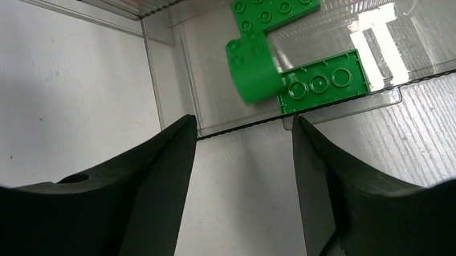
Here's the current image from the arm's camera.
The picture puts the lego at (329, 80) at a depth of 9 in.
The distance between the camera and the curved green brick at (258, 79) comes out to 9 in.
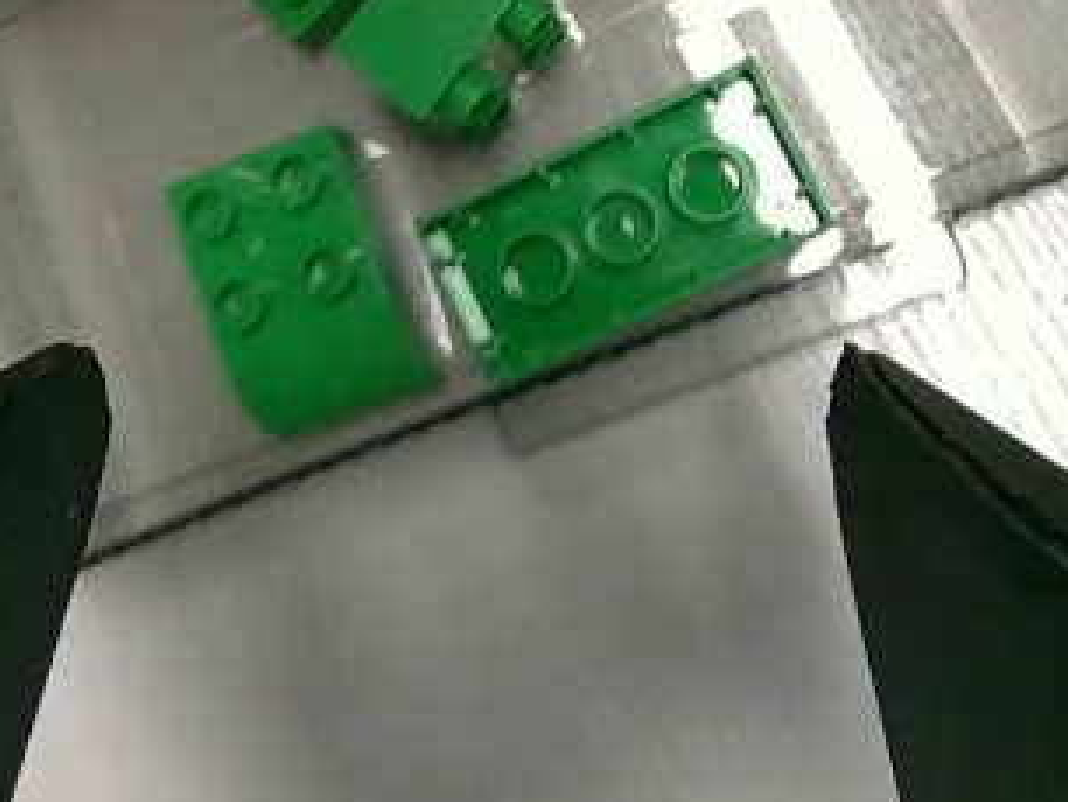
The picture puts the lego at (698, 190) at a depth of 9 in.
